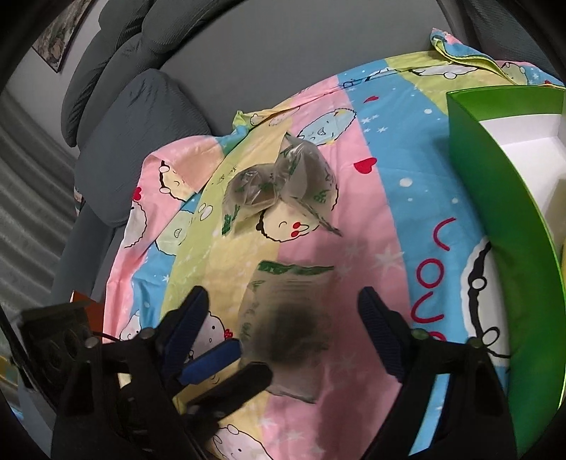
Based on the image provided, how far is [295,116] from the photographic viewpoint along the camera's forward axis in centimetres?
40.1

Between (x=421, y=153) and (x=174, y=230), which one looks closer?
(x=421, y=153)

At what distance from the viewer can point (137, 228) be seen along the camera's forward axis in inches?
14.90

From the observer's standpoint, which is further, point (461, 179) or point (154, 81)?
point (154, 81)

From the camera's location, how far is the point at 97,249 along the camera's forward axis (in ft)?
2.453

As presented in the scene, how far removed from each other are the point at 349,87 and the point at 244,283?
0.402 metres

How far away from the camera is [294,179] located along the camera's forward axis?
17.4 cm

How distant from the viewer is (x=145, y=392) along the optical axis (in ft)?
0.135

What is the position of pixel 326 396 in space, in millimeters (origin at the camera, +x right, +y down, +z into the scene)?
(31, 122, 122)

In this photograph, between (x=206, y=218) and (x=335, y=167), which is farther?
(x=206, y=218)

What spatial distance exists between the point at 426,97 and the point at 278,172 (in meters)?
0.255

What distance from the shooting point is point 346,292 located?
0.162 m

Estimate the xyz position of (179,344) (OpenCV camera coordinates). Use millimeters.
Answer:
(-43, 47, 73)

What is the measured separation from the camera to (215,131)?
0.571 metres

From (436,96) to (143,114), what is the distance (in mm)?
581

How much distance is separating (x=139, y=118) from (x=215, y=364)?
1.741 feet

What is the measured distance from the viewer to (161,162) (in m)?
0.431
